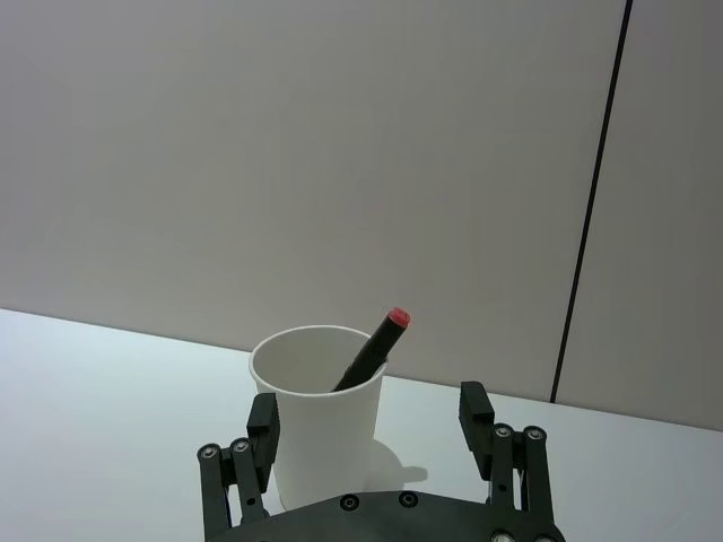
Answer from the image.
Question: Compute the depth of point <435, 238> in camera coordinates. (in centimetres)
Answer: 39.0 cm

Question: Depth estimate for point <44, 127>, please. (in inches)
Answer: 18.5 in

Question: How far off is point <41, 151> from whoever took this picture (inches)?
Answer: 19.0 in

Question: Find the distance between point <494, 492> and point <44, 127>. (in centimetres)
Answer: 55.2 cm

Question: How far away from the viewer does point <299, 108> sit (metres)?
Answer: 0.384 m

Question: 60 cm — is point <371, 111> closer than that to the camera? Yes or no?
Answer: yes

